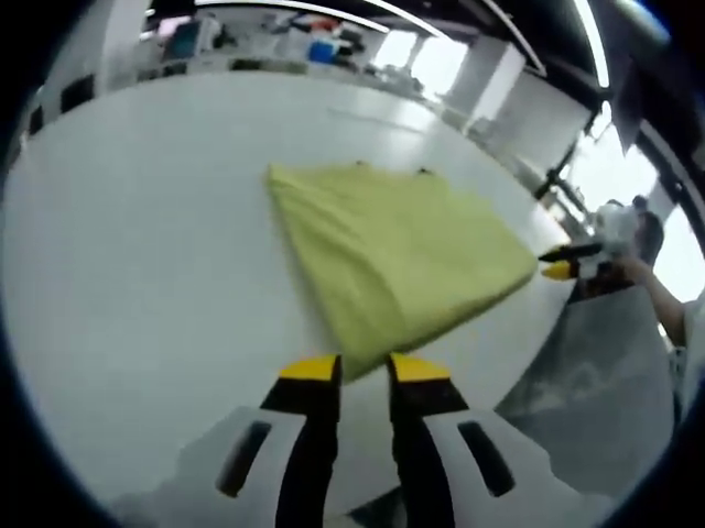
What's the depth to point (x=539, y=309)? Answer: 9.6 inches
Point (x=378, y=260) — depth? Answer: 7.6 inches
Give the depth of point (x=365, y=404) relative to the camera. Answer: 4.7 inches
quick check: point (x=308, y=365) or point (x=258, y=87) closer to cam? Answer: Point (x=308, y=365)
Depth ordering question: point (x=314, y=273) in front of point (x=409, y=272) relative to the camera? Answer: Yep
If you measured straight from point (x=308, y=365) to point (x=365, y=404) with a ruler, what would you get? Answer: 2.0 inches
So how far is point (x=539, y=309) from point (x=378, y=260)? Answer: 9.4 inches
